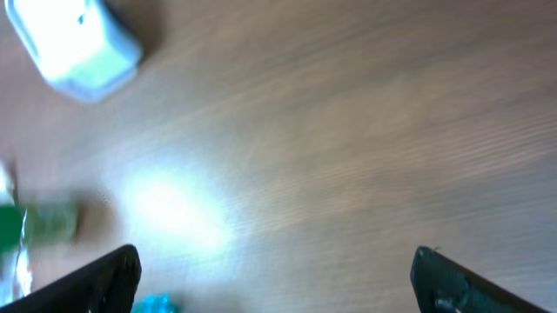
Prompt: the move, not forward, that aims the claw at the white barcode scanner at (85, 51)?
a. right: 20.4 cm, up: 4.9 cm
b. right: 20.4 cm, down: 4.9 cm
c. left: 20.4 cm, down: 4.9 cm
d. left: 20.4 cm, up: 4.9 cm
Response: d.

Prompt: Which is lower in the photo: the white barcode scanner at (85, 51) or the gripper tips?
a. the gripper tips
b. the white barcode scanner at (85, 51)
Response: a.

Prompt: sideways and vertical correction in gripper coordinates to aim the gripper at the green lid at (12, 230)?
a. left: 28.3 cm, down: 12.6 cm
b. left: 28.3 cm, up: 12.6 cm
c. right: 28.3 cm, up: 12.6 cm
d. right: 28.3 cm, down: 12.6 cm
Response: a.

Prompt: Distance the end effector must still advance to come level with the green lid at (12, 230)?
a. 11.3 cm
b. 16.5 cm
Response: b.

